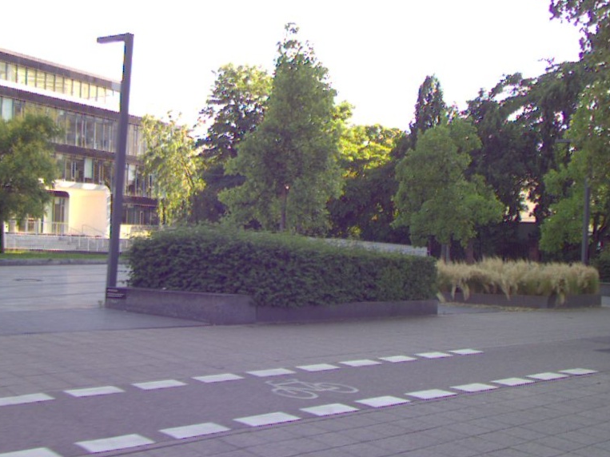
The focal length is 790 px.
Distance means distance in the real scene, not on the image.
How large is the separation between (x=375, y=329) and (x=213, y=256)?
2812mm

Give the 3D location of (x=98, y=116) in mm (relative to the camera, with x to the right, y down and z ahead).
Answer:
(-19111, -10029, 71876)

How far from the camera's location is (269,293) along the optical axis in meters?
12.4

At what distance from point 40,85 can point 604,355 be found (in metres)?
61.6

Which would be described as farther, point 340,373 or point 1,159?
point 1,159

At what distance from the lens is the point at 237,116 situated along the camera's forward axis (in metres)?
57.8

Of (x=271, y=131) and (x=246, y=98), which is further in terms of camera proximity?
(x=246, y=98)

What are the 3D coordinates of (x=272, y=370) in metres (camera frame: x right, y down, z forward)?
(-0.35, 1.39, 8.11)

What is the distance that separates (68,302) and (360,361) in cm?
615

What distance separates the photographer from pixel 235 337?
33.6 ft

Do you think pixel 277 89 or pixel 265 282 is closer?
pixel 265 282

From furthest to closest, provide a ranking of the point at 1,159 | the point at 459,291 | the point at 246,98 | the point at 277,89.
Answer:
1. the point at 246,98
2. the point at 1,159
3. the point at 277,89
4. the point at 459,291

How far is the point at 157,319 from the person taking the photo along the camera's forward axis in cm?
1167

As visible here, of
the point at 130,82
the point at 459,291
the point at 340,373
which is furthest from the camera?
the point at 459,291

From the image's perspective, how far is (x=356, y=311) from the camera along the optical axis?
14064 millimetres

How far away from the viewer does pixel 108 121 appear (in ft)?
237

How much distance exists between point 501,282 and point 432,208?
12.5 m

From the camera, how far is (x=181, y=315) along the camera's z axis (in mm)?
12263

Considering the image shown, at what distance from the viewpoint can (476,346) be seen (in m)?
10.8

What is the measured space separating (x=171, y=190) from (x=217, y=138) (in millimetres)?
8364

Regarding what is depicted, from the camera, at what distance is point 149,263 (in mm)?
13360

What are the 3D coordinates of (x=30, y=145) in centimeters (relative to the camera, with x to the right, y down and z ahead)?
(-1001, -297, 2802)

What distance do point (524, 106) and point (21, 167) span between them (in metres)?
42.7
